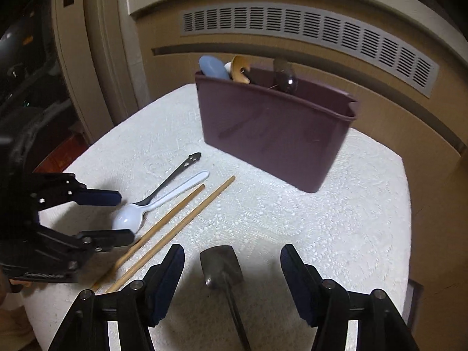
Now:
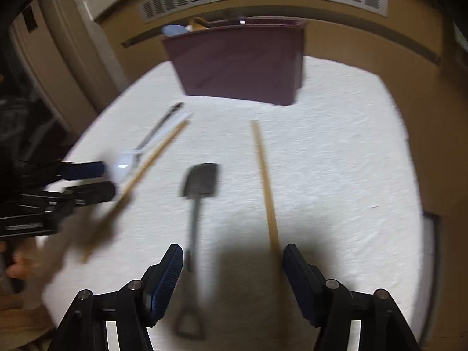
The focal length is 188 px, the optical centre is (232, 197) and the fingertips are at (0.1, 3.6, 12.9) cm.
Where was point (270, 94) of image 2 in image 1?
[296, 177]
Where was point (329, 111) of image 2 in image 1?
[349, 208]
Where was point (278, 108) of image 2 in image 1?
[301, 195]
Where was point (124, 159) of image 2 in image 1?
[129, 214]
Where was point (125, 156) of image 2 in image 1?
[130, 209]
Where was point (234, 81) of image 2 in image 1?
[262, 151]
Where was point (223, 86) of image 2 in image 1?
[248, 150]
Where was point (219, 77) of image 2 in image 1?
[247, 138]
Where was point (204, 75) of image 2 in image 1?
[231, 127]
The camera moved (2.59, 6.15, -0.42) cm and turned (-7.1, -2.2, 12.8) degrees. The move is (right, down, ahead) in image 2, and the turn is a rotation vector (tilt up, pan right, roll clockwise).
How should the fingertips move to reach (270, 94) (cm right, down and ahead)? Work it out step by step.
Same point in image 1: (296, 177)
Lens distortion: too large to triangulate
Depth: about 19.8 cm
Right of the camera: about 4.6 cm
Down from the camera: about -12.3 cm
From the fingertips = (right, down, depth) - fingertips = (4.6, -12.3, 19.8) - (0.1, 3.6, 12.9) = (4.5, -15.9, 6.9) cm
Between the fingers? no
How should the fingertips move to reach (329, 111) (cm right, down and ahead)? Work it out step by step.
Same point in image 1: (349, 208)
Lens distortion: too large to triangulate
Depth: about 18.9 cm
Right of the camera: about 11.7 cm
Down from the camera: about -10.3 cm
From the fingertips = (right, down, depth) - fingertips = (11.7, -10.3, 18.9) - (0.1, 3.6, 12.9) = (11.6, -13.9, 6.0) cm
Between the fingers? no
